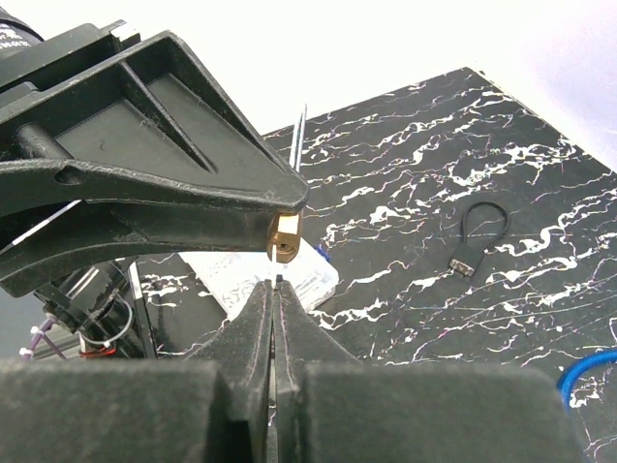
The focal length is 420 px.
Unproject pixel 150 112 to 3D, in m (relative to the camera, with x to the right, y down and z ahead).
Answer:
(-0.056, -0.042, 0.145)

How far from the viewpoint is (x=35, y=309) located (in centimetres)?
54.4

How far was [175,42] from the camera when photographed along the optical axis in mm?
147

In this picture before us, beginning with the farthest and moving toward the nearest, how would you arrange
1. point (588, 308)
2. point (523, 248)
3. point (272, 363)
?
point (523, 248) → point (588, 308) → point (272, 363)

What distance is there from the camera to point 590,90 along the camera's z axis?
2.206 feet

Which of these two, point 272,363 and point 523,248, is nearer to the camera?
point 272,363

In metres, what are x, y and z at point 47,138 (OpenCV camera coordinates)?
(-0.081, -0.029, 0.125)

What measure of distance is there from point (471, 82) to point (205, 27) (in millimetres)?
500

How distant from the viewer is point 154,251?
0.174 meters

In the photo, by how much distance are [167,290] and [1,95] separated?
1.521 feet

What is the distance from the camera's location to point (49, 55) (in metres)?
0.136

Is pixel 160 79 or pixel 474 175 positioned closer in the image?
pixel 160 79

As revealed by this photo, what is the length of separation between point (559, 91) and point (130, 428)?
2.781 feet

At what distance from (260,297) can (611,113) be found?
0.732 m

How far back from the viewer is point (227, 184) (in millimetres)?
144

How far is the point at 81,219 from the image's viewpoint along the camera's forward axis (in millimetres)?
166

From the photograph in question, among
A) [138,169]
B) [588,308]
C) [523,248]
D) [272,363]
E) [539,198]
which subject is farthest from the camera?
[539,198]

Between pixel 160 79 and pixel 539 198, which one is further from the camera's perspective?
pixel 539 198

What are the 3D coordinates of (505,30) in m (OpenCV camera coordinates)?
(0.350, -0.359, 0.775)

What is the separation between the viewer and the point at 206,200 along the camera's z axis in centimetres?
14.1

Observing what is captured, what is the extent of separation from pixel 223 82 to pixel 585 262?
58.8cm

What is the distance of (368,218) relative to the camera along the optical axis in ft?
2.032

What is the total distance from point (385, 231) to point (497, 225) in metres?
0.154
